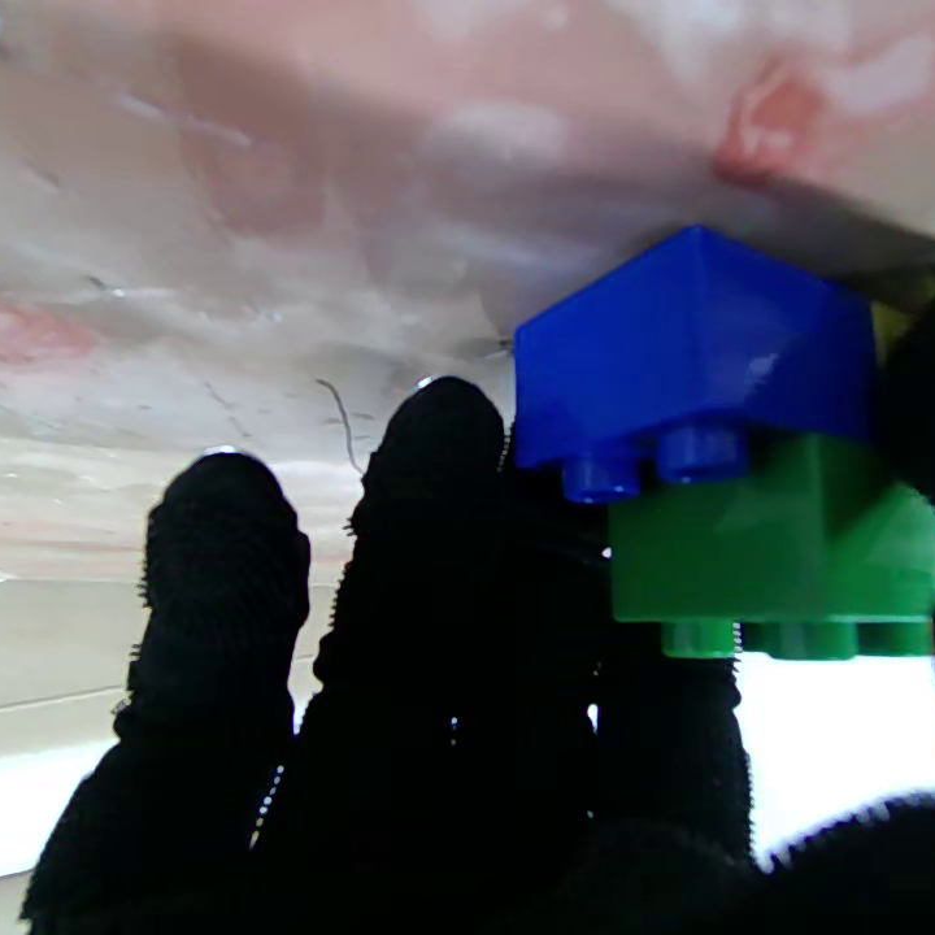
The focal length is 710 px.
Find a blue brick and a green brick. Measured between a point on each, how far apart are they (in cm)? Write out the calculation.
Blue brick: at (703, 352), depth ≈ 6.8 cm
Green brick: at (795, 549), depth ≈ 7.4 cm
Offset in the image plane ≈ 2.3 cm
Depth offset = 7.4 - 6.8 = 0.6 cm
Distance = sqrt(offset in the image plane^2 + depth offset^2) = sqrt(2.3^2 + 0.6^2) = 2.4 cm
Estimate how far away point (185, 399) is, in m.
0.12
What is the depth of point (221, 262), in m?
0.08
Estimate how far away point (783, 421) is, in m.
0.07
